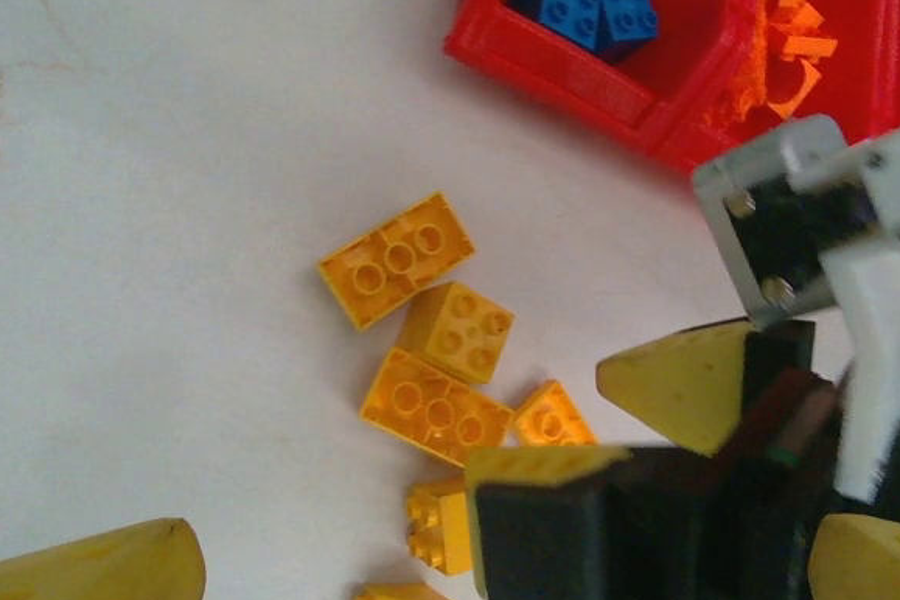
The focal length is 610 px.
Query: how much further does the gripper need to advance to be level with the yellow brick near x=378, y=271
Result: 16.0 cm
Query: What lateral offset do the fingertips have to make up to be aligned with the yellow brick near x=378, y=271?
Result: left 4.9 cm
